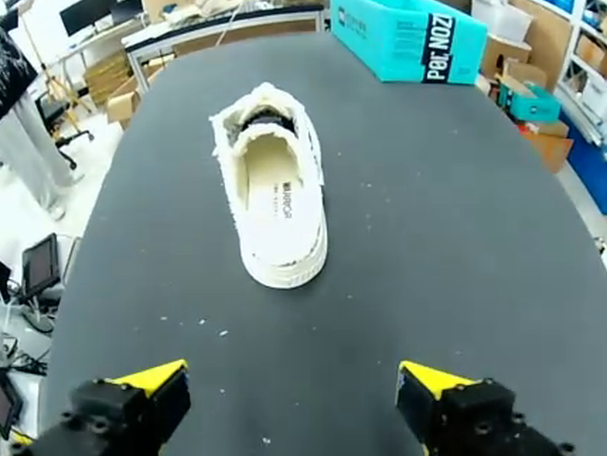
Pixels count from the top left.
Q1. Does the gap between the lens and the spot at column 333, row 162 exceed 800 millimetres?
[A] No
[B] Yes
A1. A

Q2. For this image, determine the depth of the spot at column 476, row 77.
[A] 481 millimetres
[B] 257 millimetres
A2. A

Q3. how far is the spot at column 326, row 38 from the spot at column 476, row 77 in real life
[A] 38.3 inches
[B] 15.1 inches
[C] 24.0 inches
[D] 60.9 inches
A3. B

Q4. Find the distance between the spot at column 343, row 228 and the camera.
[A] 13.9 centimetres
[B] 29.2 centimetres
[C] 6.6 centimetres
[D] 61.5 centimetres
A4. B

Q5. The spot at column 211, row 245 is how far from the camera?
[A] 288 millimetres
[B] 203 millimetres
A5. A

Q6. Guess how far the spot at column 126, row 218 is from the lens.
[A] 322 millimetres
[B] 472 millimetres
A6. A

